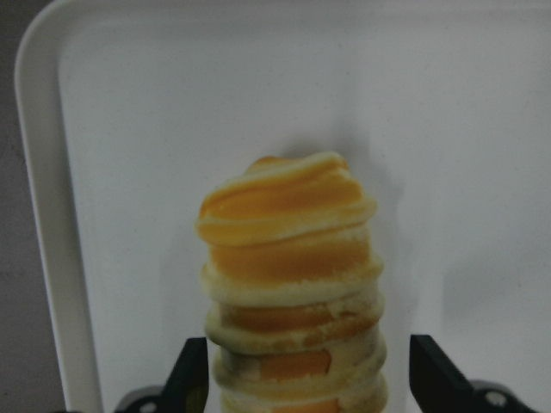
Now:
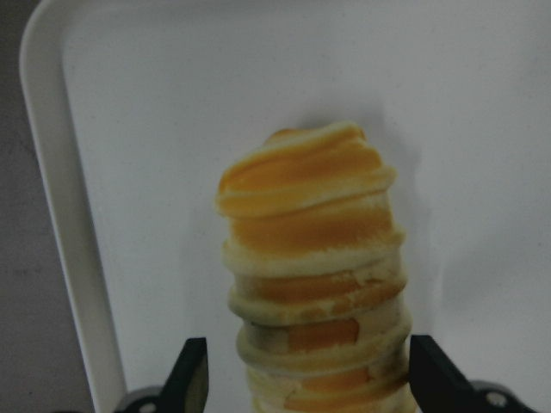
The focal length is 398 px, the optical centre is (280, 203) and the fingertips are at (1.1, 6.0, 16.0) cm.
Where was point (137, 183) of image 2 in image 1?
[124, 196]
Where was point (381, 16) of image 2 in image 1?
[377, 50]
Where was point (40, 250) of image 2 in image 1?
[24, 254]
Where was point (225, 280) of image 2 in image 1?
[204, 298]
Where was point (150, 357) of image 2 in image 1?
[126, 367]
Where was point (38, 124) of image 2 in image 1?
[29, 132]
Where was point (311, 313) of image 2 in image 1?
[283, 344]
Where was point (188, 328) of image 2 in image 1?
[165, 342]
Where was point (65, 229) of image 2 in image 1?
[49, 237]
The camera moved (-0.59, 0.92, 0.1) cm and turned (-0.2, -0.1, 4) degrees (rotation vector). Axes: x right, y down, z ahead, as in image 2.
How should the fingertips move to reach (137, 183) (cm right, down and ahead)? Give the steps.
Same point in image 1: (124, 196)
Lens distortion: small
Without the rotation = (124, 196) rotated by (0.2, 0.1, -4) degrees = (125, 205)
Disparity in y = 205 - 183 = 22 px
Pixels from centre = 205 - 203 = 2 px
Depth = (focal length · move down - pixels from centre · move ahead) / disparity = (398 · 0.92 - 2 · 0.1) / 22 = (366.16 - 0.2) / 22 = 365.96 / 22 = 16.6 cm
Right of the camera = (x - centre x) · depth / focal length = (137 - 280) · 16.6 / 398 = -6.0 cm
Down from the camera = (y - centre y) · depth / focal length = (183 - 203) · 16.6 / 398 = -0.8 cm
Offset = (right, down, depth) - fingertips = (-6.0, -0.8, 16.6) - (1.1, 6.0, 16.0) = (-7.1, -6.8, 0.6) cm
Would the fingertips close on that exact spot? no
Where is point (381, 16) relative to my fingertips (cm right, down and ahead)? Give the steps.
Same point in image 1: (377, 50)
Lens distortion: small
Without the rotation = (377, 50) rotated by (0.2, 0.1, -4) degrees = (367, 42)
Disparity in y = 42 - 16 = 26 px
Pixels from centre = 42 - 203 = -161 px
Depth = (focal length · move down - pixels from centre · move ahead) / disparity = (398 · 0.92 - (-161) · 0.1) / 26 = (366.16 - (-16.1)) / 26 = 382.26 / 26 = 14.7 cm
Right of the camera = (x - centre x) · depth / focal length = (381 - 280) · 14.7 / 398 = 3.7 cm
Down from the camera = (y - centre y) · depth / focal length = (16 - 203) · 14.7 / 398 = -6.9 cm
Offset = (right, down, depth) - fingertips = (3.7, -6.9, 14.7) - (1.1, 6.0, 16.0) = (2.6, -12.9, -1.3) cm
Would the fingertips close on that exact spot? no
